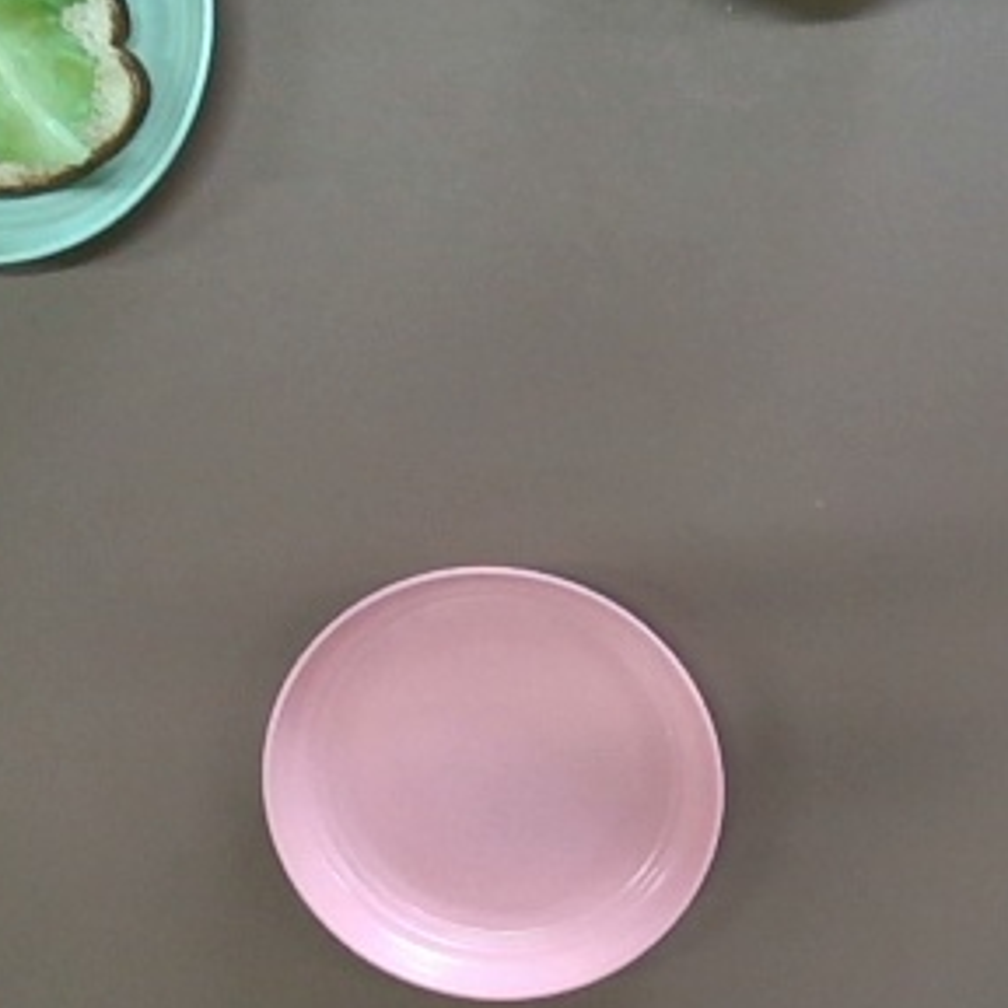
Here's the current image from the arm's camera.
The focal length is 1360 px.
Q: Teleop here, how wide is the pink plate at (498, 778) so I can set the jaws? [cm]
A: 19.8cm
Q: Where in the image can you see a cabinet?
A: Not found
